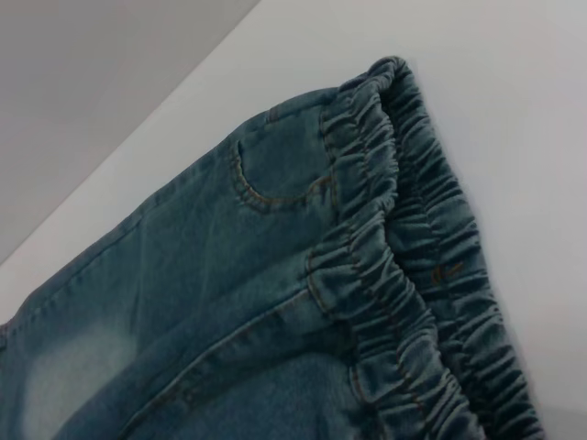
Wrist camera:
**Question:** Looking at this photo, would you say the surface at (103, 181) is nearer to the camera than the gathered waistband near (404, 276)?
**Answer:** No

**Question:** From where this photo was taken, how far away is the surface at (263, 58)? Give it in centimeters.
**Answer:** 40.9

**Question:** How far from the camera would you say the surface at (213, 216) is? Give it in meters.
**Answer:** 0.376

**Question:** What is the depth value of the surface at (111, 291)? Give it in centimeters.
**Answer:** 44.5

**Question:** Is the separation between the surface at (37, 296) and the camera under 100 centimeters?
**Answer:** Yes

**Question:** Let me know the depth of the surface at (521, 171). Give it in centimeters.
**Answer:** 24.1

